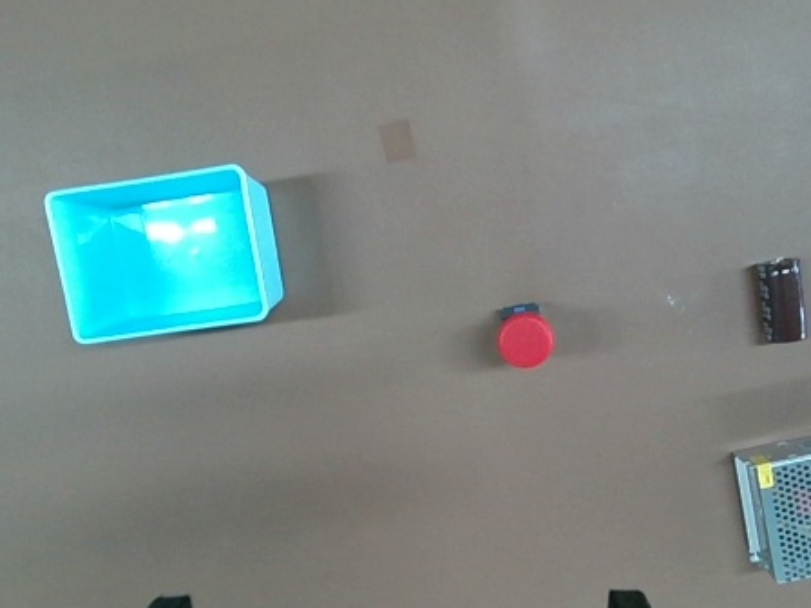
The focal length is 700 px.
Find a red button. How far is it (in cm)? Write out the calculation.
Position in the image: (525, 332)
Endpoints: (498, 339), (554, 339)
Size in the image = 554 - 498 = 56 px
Physical size ~ 3.9 cm
Distance = focal length * physical size / size in the image = 700 * 3.9 / 56 = 48.8 cm
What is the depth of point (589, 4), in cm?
51.3
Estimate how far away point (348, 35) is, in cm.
52.4
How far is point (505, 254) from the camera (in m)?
0.547
